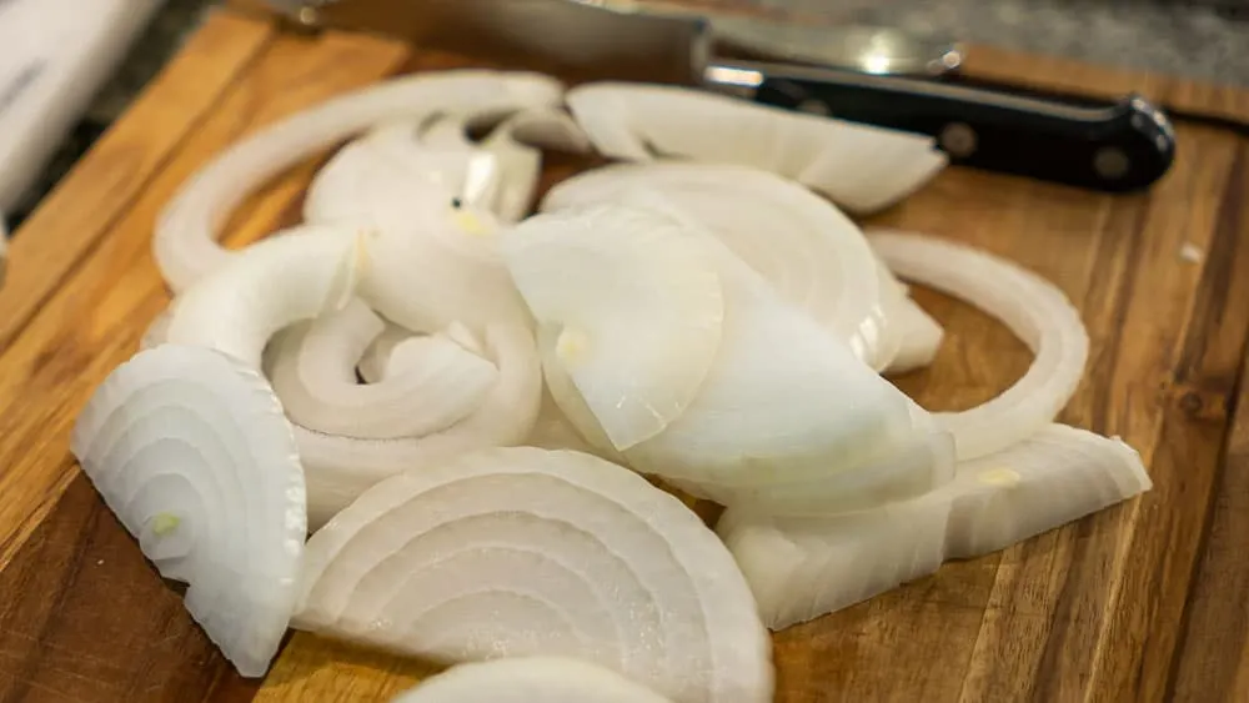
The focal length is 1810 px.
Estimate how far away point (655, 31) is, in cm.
44.2
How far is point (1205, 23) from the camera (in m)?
0.51
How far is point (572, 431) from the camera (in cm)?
36.2
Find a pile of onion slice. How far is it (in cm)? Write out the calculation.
Pixel: (575, 393)
Opposite edges: (88, 408), (1077, 378)
Span in pixels = √((1077 - 88)² + (408 - 378)²) = 989 px
Real span ≈ 19.0 cm
Distance = focal length · real span / span in pixels = 1810 · 19.0 / 989 = 34.8 cm
